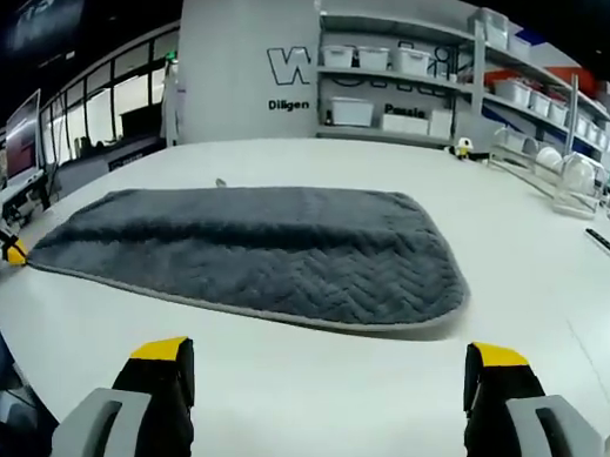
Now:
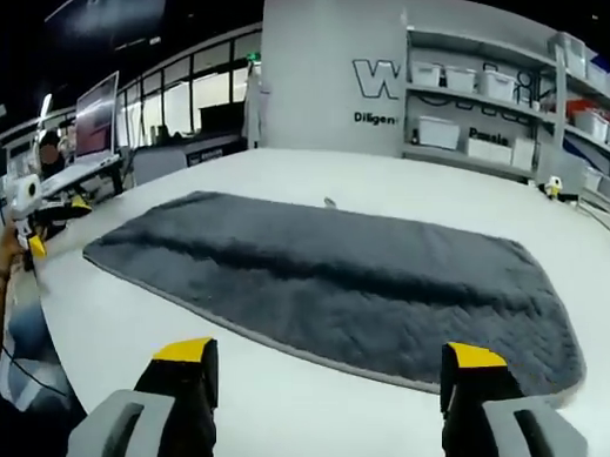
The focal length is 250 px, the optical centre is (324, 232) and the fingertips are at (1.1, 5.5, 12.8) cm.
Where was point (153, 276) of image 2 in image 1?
[74, 263]
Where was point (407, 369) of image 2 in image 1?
[256, 302]
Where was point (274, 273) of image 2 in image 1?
[161, 240]
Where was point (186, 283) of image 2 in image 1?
[98, 262]
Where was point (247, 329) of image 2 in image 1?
[135, 285]
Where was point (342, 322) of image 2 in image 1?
[206, 270]
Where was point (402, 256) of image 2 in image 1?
[272, 214]
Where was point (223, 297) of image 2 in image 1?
[121, 266]
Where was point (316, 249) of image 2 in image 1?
[193, 215]
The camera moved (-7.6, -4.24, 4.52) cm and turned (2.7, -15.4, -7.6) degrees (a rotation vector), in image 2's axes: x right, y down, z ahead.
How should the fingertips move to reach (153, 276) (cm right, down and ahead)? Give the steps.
Same point in image 1: (74, 263)
Lens distortion: too large to triangulate
Estimated depth ≈ 25.4 cm
Right of the camera ≈ -21.2 cm
Down from the camera ≈ 5.5 cm
From the fingertips = (right, down, depth) − fingertips = (-21.2, 5.5, 25.4) − (1.1, 5.5, 12.8) = (-22.3, 0.0, 12.6) cm
Would closing now pinch that exact spot? no
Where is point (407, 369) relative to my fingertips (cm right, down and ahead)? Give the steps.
Same point in image 1: (256, 302)
Lens distortion: too large to triangulate
Estimated depth ≈ 16.4 cm
Right of the camera ≈ 6.4 cm
Down from the camera ≈ 10.6 cm
From the fingertips = (right, down, depth) − fingertips = (6.4, 10.6, 16.4) − (1.1, 5.5, 12.8) = (5.3, 5.1, 3.6) cm
Would closing now pinch that exact spot? no
